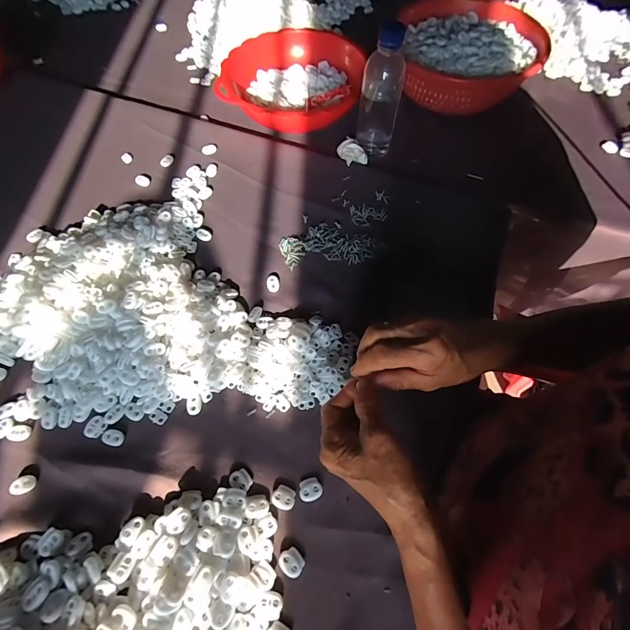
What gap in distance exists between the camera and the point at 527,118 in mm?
630

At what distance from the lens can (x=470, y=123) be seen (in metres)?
0.633

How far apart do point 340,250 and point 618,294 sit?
1.597 ft

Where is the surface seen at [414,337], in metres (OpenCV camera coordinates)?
(0.083, 0.019, 0.299)

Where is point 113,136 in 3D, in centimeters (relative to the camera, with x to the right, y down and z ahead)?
(-33.5, -29.6, 60.0)

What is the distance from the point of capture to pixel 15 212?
1.773 feet

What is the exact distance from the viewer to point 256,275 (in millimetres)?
471

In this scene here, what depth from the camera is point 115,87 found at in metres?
0.695

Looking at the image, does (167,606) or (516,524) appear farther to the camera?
(167,606)

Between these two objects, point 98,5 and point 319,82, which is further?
point 98,5

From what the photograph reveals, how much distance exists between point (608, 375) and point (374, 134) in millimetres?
499

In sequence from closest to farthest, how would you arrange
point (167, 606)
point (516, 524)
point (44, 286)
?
point (516, 524), point (167, 606), point (44, 286)

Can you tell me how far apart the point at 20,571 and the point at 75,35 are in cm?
99.6

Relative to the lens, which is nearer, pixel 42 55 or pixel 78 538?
pixel 78 538

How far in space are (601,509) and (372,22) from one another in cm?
99.0

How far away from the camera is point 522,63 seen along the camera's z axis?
0.566 meters

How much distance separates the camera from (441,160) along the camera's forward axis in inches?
22.99

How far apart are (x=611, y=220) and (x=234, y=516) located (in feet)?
2.080

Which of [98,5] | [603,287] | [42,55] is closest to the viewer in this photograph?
[603,287]

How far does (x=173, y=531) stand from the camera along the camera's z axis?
0.326m

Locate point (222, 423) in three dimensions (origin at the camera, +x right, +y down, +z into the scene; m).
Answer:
(-0.100, 0.116, 0.388)

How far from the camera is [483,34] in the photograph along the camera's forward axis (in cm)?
58.6
